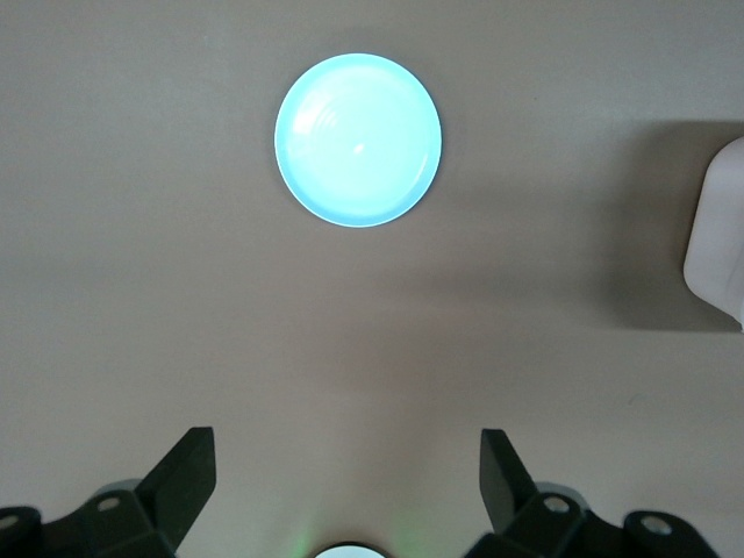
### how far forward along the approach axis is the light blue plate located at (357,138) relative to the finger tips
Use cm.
36.4

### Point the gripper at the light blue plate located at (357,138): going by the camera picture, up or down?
up

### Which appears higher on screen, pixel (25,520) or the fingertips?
the fingertips

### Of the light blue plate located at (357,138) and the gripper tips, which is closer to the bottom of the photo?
the gripper tips

